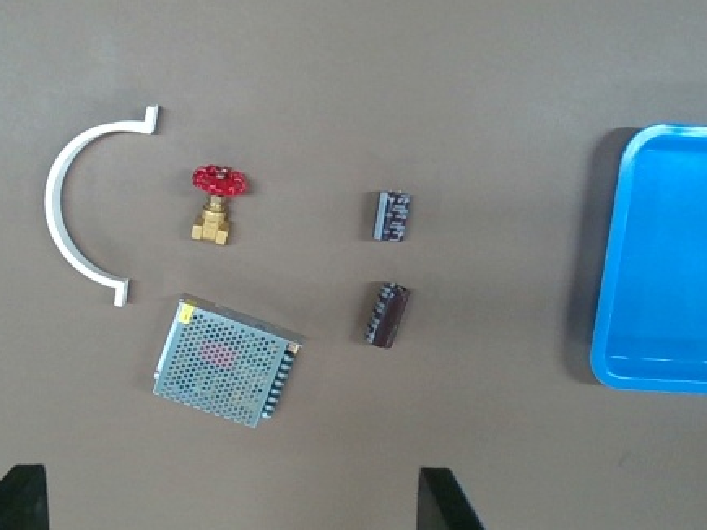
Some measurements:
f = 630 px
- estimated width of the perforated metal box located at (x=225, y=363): 12.7 centimeters
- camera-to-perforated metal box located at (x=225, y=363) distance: 63.0 centimeters
